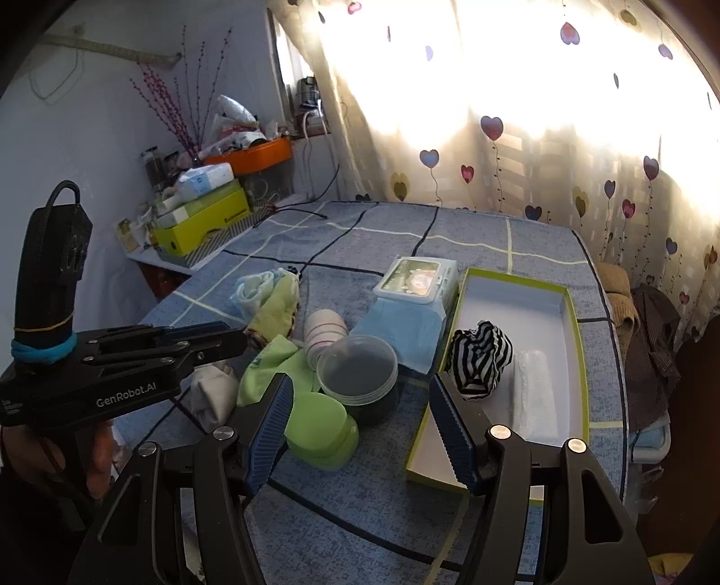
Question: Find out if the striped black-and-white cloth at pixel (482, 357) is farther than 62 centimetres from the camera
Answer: No

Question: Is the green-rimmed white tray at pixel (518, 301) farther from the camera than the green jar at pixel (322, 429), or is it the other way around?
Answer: The green-rimmed white tray

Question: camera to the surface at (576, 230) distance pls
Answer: Approximately 53.5 centimetres

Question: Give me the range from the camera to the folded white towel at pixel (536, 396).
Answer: Approximately 20.9 centimetres

